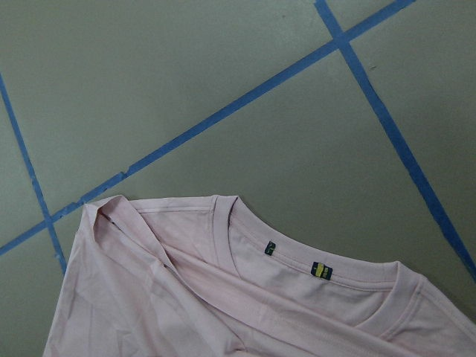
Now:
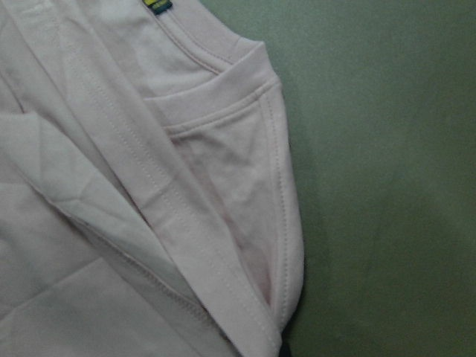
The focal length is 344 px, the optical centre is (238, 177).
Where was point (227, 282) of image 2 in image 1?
out of view
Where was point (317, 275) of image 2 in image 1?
out of view
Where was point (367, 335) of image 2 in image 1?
out of view
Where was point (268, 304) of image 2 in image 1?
out of view
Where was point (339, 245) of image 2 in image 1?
out of view
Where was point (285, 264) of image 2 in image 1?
out of view
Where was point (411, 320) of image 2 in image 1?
out of view
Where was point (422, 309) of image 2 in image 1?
out of view
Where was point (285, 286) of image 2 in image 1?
out of view
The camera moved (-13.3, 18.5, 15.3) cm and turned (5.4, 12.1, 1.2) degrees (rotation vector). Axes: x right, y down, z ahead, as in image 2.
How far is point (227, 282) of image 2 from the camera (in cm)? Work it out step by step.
Match in image 1: out of view, so can't triangulate
Depth ≈ 15.8 cm
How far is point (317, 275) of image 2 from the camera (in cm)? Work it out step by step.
Match in image 1: out of view, so can't triangulate
Depth ≈ 15.8 cm
